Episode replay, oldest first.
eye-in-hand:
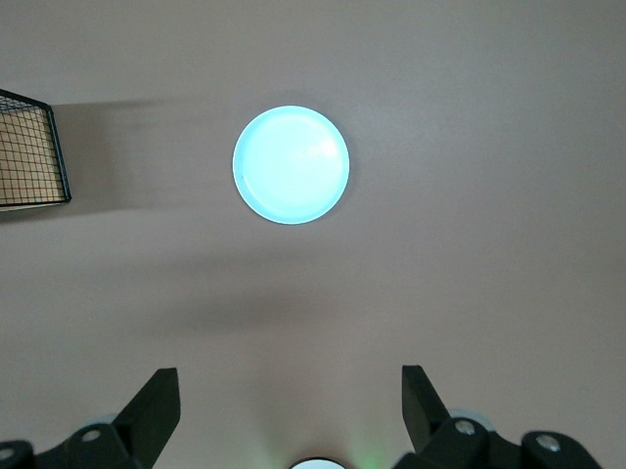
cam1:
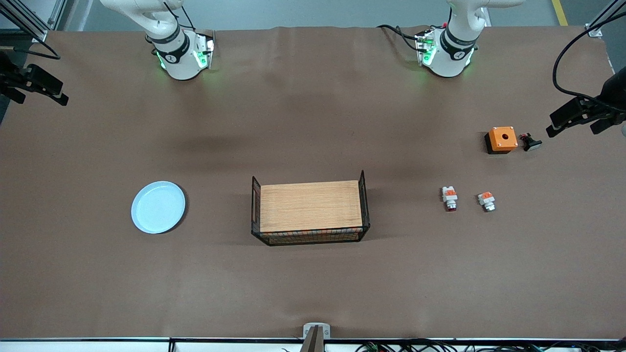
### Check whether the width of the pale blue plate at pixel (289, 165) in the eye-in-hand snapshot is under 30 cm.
yes

